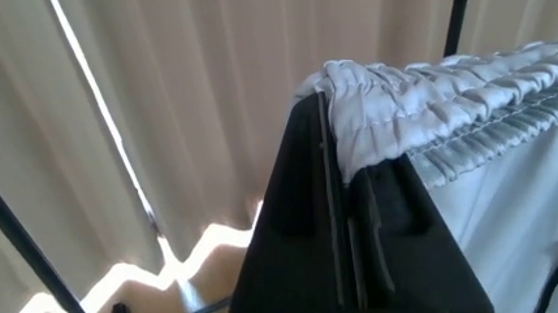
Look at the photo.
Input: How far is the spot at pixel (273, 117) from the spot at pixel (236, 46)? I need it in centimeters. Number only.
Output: 20.5
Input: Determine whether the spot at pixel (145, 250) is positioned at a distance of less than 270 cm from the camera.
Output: yes
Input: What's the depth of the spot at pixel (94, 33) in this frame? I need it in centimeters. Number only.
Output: 71.1
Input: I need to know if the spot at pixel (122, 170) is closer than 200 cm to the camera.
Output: yes
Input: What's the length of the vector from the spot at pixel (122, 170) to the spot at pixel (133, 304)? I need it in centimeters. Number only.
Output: 40.0
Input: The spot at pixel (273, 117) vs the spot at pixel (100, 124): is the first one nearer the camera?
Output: no
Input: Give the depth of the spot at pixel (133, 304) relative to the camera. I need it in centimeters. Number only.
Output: 113.0
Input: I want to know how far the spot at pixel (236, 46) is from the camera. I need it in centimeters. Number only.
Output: 85.8
